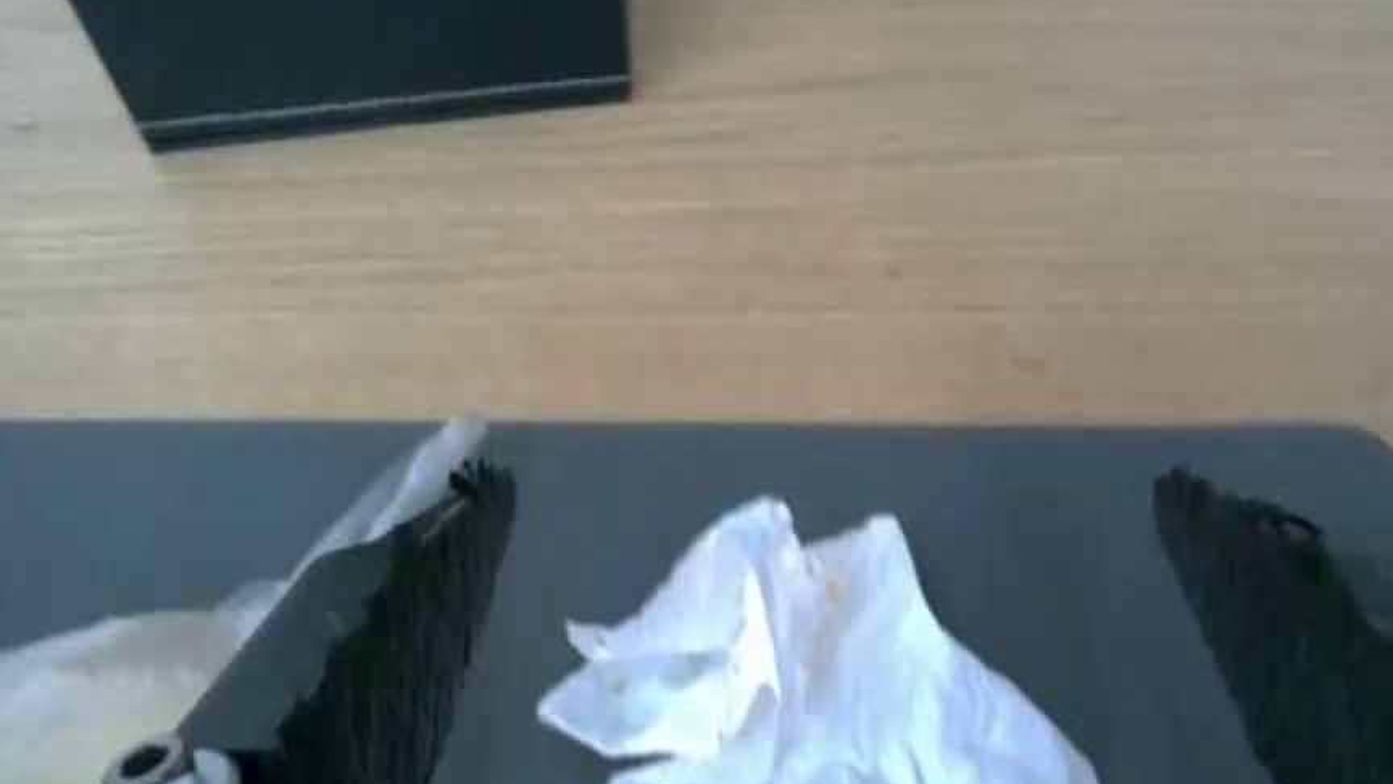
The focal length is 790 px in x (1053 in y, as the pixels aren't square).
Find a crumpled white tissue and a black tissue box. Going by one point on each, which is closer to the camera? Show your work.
Crumpled white tissue: at (805, 705), depth ≈ 17.0 cm
Black tissue box: at (339, 12), depth ≈ 29.9 cm
Depths: 17.0 < 29.9
Answer: crumpled white tissue
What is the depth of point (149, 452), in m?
0.242
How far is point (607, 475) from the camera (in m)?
0.237
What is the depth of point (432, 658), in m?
0.096
